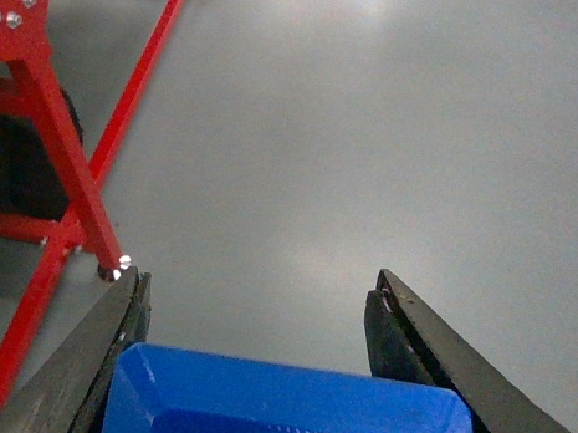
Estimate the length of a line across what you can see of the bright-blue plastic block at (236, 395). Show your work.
True size ≈ 4.3 cm
Opposite edges: (110, 395), (455, 395)
Apparent size = 455 - 110 = 345 px
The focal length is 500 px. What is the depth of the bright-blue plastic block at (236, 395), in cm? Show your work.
Depth = focal length × true size / apparent size = 500 × 4.3 / 345 = 6.2 cm
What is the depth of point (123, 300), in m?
0.09
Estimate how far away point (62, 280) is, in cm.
115.4
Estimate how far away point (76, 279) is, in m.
1.16
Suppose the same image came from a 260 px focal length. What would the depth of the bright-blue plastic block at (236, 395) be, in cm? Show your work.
Depth = focal length × true size / apparent size = 260 × 4.3 / 345 = 3.2 cm
